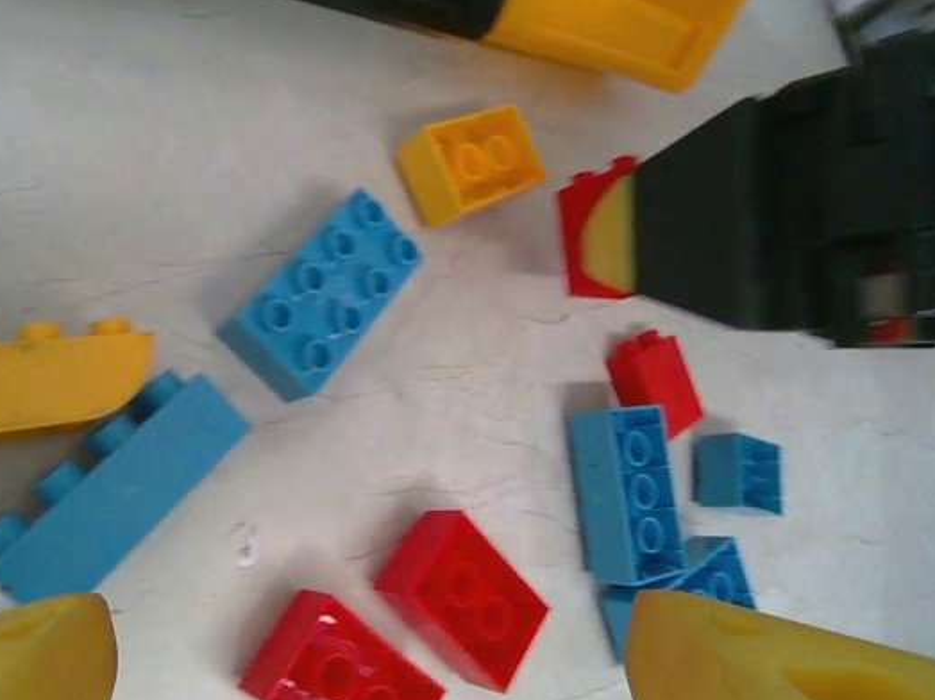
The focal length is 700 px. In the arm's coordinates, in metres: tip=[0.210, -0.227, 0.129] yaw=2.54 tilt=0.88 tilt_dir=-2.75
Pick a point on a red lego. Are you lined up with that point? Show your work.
Red lego: at (451, 586)
Where the gripper would land if it went straight down: (134, 591)
Gap right in the image ≈ 0.091 m
Gap up in the image ≈ -0.002 m
Image right, in the arm's axes = (cos(yaw), sin(yaw)) = (cos(2.54), sin(2.54)) = (-0.824, 0.566)
Image up, in the arm's axes = (-sin(yaw), cos(yaw)) = (-0.566, -0.824)
Move = gap right × image right + gap up × image up = 0.091 × (-0.824, 0.566) + (-0.002) × (-0.566, -0.824) = (-0.074, 0.053) m
New position = tip + move = (0.210, -0.227) + (-0.074, 0.053) = (0.136, -0.174) m
Length of the move = √((-0.074)² + 0.053²) = 0.091 m
Lined up (within 0.02 m)? 0.091 ≥ 0.02, so no
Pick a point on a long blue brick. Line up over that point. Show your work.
Long blue brick: at (308, 318)
Where the gripper would land if it went straight down: (134, 591)
Gap right in the image ≈ 0.038 m
Gap up in the image ≈ 0.074 m
Image right, in the arm's axes = (cos(yaw), sin(yaw)) = (cos(2.54), sin(2.54)) = (-0.824, 0.566)
Image up, in the arm's axes = (-sin(yaw), cos(yaw)) = (-0.566, -0.824)
Move = gap right × image right + gap up × image up = 0.038 × (-0.824, 0.566) + 0.074 × (-0.566, -0.824) = (-0.073, -0.039) m
New position = tip + move = (0.210, -0.227) + (-0.073, -0.039) = (0.137, -0.266) m
Length of the move = √((-0.073)² + (-0.039)²) = 0.083 m
Lined up already (within 0.02 m)? 0.083 ≥ 0.02, so no
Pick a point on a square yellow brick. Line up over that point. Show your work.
Square yellow brick: at (467, 163)
Where the gripper would land if it went straight down: (134, 591)
Gap right in the image ≈ 0.101 m
Gap up in the image ≈ 0.143 m
Image right, in the arm's axes = (cos(yaw), sin(yaw)) = (cos(2.54), sin(2.54)) = (-0.824, 0.566)
Image up, in the arm's axes = (-sin(yaw), cos(yaw)) = (-0.566, -0.824)
Move = gap right × image right + gap up × image up = 0.101 × (-0.824, 0.566) + 0.143 × (-0.566, -0.824) = (-0.164, -0.061) m
New position = tip + move = (0.210, -0.227) + (-0.164, -0.061) = (0.046, -0.288) m
Length of the move = √((-0.164)² + (-0.061)²) = 0.175 m
Lined up already (within 0.02 m)? 0.175 ≥ 0.02, so no
